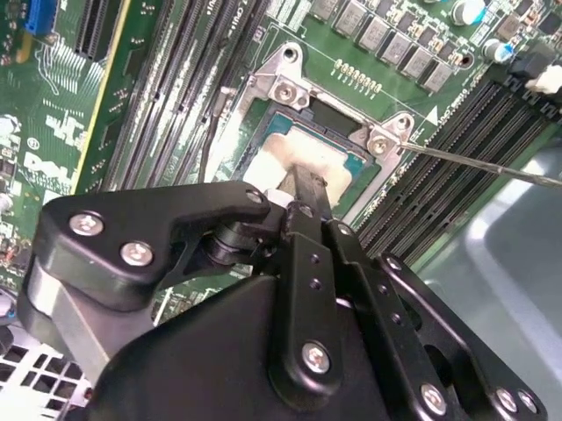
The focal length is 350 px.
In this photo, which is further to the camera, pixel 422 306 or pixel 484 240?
pixel 484 240

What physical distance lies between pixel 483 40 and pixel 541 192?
0.074 meters

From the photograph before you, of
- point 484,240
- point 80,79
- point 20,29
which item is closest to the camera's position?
point 20,29

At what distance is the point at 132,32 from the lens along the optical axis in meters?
0.110

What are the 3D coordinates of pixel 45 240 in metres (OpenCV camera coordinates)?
(-0.043, 0.006, 0.063)

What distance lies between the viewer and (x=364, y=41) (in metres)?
0.128

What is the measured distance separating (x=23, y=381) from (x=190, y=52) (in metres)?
0.239

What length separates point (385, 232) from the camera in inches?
7.05

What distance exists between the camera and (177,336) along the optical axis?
6.1 cm

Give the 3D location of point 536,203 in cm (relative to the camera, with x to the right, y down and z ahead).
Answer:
(11.6, -0.3, 15.6)

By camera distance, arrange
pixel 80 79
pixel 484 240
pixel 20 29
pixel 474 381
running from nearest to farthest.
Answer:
pixel 474 381, pixel 20 29, pixel 80 79, pixel 484 240

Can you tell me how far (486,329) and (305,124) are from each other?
117 mm

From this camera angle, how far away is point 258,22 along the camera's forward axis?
13.0 cm

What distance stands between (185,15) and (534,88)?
13.4 cm

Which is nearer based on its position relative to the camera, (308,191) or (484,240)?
(308,191)

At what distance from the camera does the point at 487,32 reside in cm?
13.2

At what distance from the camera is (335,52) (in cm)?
13.6

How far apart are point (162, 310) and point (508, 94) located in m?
0.209

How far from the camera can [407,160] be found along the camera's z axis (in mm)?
160

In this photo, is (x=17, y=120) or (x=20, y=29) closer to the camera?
(x=20, y=29)

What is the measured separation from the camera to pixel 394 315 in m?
0.087

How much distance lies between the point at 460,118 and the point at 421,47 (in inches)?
1.36

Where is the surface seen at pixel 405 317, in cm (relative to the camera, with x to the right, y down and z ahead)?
(3.2, 2.8, 8.7)
